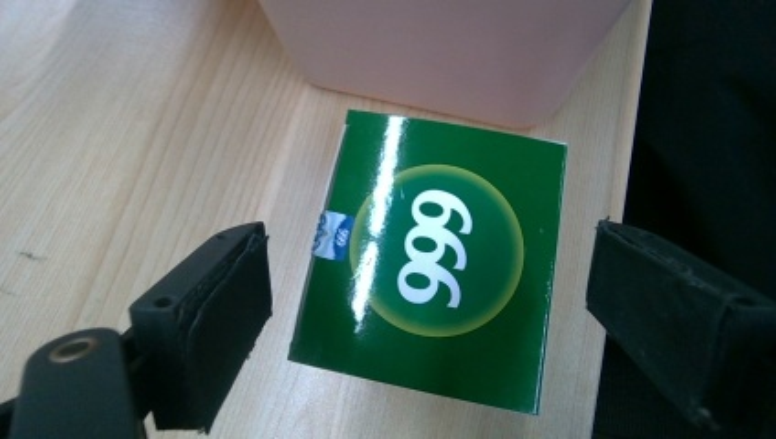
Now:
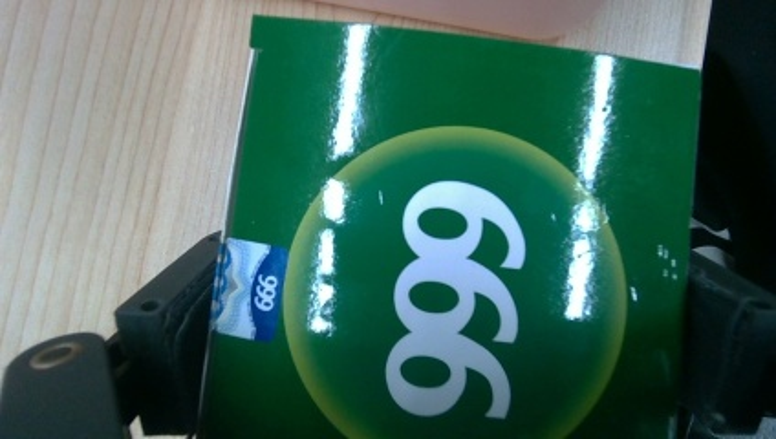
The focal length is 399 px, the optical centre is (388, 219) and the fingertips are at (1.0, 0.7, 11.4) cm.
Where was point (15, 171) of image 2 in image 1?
[169, 192]
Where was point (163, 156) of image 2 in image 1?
[263, 188]
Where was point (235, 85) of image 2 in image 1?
[315, 146]
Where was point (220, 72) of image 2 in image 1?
[306, 137]
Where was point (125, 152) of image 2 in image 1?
[239, 184]
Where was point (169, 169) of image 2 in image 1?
[265, 197]
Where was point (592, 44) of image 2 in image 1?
[554, 133]
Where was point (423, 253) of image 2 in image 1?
[420, 222]
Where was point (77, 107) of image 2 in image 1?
[213, 155]
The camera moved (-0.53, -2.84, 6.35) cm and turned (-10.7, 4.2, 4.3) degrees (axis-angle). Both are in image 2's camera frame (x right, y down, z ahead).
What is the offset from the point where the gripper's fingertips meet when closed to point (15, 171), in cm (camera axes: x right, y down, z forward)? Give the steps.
In image 1: (169, 192)
Lens distortion: small
With the camera's turn undone = (169, 192) rotated by (10.7, -4.2, -4.3) degrees = (118, 131)
Shift in x = 118 − 15 = 103 px
Pixels from centre = 118 − 388 = -270 px
Depth = (focal length × move right − pixels from centre × move ahead) / shift = (399 × (-0.53) − (-270) × 6.35) / 103 = (-211.47 − (-1714.5)) / 103 = 1503.03 / 103 = 14.6 cm
Right of the camera ≈ -13.8 cm
Down from the camera ≈ -1.8 cm
From the fingertips = (right, down, depth) − fingertips = (-13.8, -1.8, 14.6) − (1.0, 0.7, 11.4) = (-14.8, -2.5, 3.2) cm
Would the fingertips close on that exact spot? no
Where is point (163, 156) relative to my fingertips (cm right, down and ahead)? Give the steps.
In image 1: (263, 188)
Lens distortion: small
With the camera's turn undone = (263, 188) rotated by (10.7, -4.2, -4.3) degrees = (221, 120)
Shift in x = 221 − 163 = 58 px
Pixels from centre = 221 − 388 = -167 px
Depth = (focal length × move right − pixels from centre × move ahead) / shift = (399 × (-0.53) − (-167) × 6.35) / 58 = (-211.47 − (-1060.45)) / 58 = 848.98 / 58 = 14.6 cm
Right of the camera = (x − centre x) × depth / focal length = (163 − 388) × 14.6 / 399 = -8.2 cm
Down from the camera = (y − centre y) × depth / focal length = (156 − 219) × 14.6 / 399 = -2.3 cm
From the fingertips = (right, down, depth) − fingertips = (-8.2, -2.3, 14.6) − (1.0, 0.7, 11.4) = (-9.2, -3.0, 3.2) cm
Would the fingertips close on that exact spot? no
